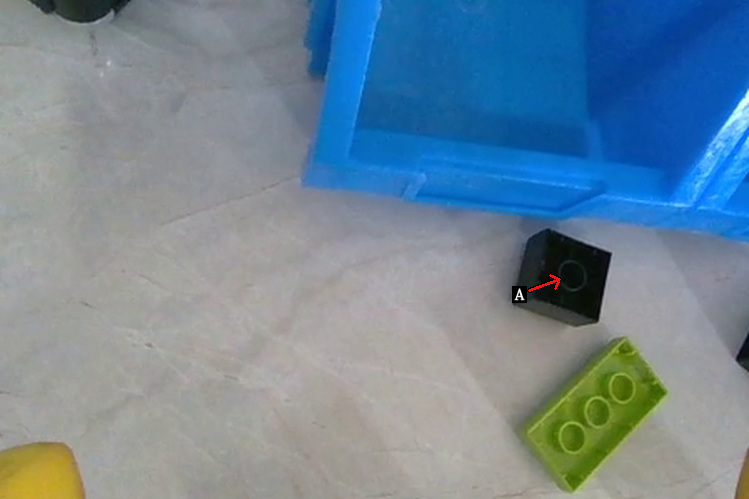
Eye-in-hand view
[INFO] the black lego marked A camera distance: 274 mm.
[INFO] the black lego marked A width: 36 mm.
